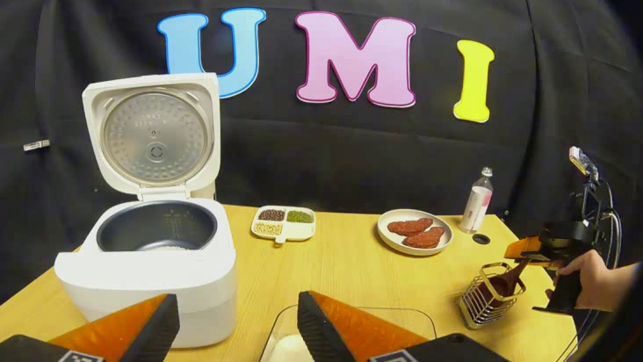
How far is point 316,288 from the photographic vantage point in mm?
496

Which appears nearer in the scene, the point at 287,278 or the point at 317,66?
the point at 287,278

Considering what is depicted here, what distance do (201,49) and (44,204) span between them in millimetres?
843

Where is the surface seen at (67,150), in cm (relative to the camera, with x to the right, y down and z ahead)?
(-87.6, -11.8, 68.1)

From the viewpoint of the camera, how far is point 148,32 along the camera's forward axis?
61.8cm

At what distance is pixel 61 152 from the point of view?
673 millimetres

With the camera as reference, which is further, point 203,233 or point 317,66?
point 317,66

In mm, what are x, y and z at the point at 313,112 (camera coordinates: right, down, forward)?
(-17, -217, 769)

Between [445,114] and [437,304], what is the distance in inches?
23.73

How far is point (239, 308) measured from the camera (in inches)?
16.46

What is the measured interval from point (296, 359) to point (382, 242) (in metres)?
0.415

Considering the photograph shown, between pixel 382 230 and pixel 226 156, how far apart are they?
508 millimetres

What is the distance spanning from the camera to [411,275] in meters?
0.551

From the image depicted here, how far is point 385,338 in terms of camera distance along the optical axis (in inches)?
3.94

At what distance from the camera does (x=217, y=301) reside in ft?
0.893

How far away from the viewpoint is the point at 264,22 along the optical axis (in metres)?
0.658

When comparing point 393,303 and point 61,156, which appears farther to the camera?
point 61,156

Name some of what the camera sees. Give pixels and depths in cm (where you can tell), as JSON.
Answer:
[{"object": "white rice cooker", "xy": [148, 268], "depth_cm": 24.7}, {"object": "wire chopstick holder", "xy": [481, 293]}]
